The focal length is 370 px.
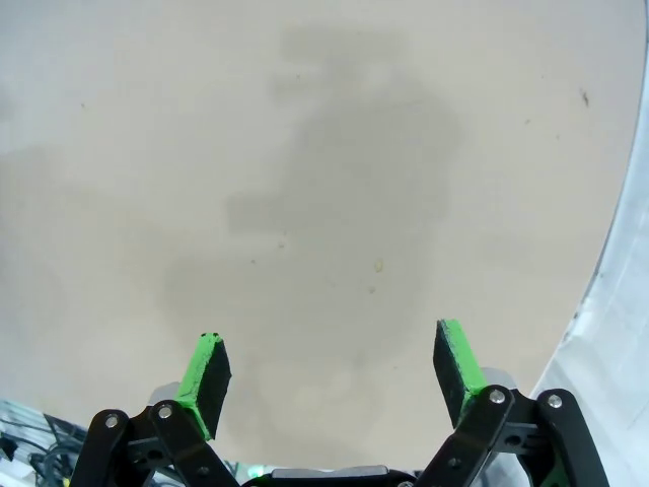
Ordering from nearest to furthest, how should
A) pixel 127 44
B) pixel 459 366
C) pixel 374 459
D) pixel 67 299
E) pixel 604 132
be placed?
pixel 459 366 < pixel 127 44 < pixel 604 132 < pixel 67 299 < pixel 374 459

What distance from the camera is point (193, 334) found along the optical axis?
12.08 inches

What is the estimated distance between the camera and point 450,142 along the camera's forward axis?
0.822 ft

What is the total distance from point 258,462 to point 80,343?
0.246m

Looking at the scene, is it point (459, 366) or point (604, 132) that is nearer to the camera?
point (459, 366)

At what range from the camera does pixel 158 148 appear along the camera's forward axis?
24.1 centimetres

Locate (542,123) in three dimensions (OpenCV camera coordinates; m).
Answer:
(0.173, -0.101, 0.245)

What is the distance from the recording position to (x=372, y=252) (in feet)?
0.929

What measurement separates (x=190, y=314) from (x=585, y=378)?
1.369 m

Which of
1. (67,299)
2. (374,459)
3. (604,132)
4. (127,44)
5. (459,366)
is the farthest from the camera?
(374,459)

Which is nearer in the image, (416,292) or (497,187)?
(497,187)

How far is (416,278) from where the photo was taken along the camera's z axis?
295 mm

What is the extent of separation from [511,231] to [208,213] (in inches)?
9.65

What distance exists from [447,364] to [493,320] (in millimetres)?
235

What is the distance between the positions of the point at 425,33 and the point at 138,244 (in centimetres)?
26.9

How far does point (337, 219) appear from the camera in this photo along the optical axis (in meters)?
0.271

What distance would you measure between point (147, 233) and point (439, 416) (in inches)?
13.73

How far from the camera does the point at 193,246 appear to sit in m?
0.273

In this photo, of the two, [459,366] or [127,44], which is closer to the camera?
[459,366]

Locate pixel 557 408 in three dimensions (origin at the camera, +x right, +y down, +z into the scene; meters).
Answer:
(0.066, 0.045, 0.083)

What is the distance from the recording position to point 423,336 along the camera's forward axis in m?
0.320

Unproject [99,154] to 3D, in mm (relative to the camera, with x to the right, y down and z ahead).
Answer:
(-173, -74, 239)

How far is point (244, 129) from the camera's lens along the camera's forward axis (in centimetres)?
24.1
